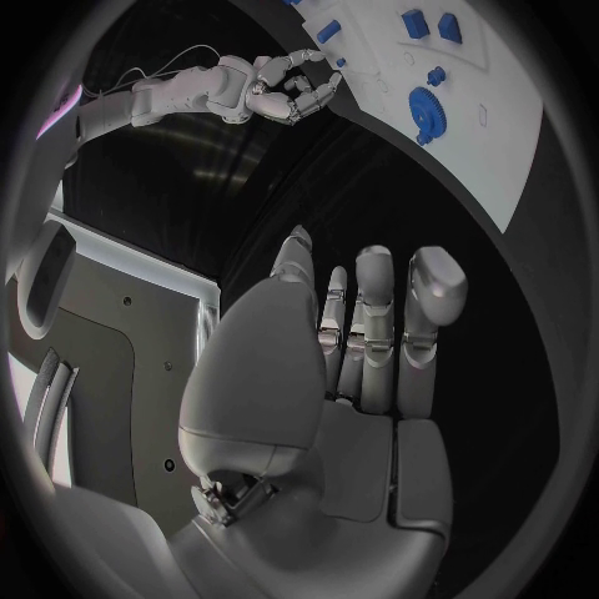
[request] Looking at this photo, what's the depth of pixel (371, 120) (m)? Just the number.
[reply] 0.29
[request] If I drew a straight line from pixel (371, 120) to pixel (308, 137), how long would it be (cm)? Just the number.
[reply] 77
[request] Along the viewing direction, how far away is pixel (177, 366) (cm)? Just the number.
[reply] 118
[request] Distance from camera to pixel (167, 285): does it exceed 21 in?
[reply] yes
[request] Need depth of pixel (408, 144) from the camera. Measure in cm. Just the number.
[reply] 23
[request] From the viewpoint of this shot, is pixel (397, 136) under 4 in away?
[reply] no
